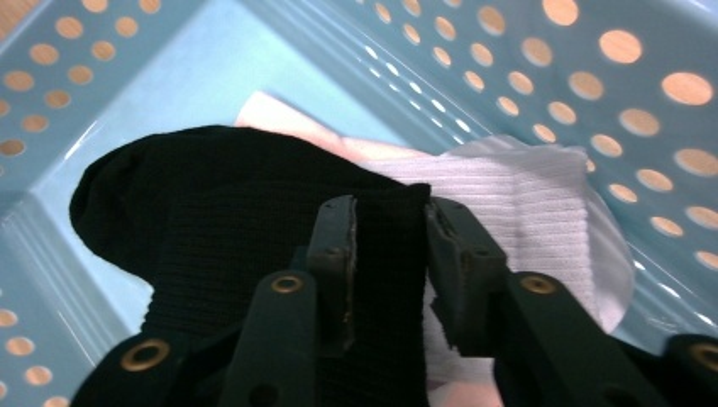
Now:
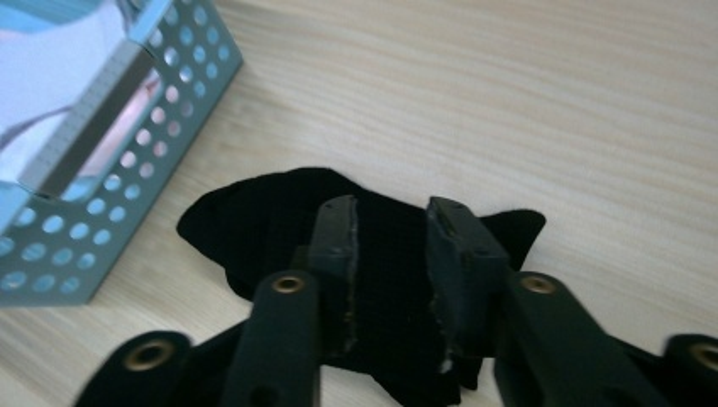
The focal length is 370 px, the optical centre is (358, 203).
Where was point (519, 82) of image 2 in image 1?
out of view
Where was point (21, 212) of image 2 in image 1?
out of view
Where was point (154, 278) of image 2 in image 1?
out of view
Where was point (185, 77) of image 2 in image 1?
out of view
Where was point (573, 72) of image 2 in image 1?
out of view
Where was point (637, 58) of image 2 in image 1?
out of view
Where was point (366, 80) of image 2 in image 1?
out of view
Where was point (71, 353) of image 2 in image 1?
out of view
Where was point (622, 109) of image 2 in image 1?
out of view
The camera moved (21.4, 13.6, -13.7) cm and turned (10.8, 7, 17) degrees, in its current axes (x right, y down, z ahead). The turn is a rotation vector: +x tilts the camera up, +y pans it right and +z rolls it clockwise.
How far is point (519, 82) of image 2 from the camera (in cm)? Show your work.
Match in image 1: out of view, so can't triangulate
Depth ≈ 22.8 cm
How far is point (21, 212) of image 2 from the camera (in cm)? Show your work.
Match in image 1: out of view, so can't triangulate
Depth ≈ 15.1 cm
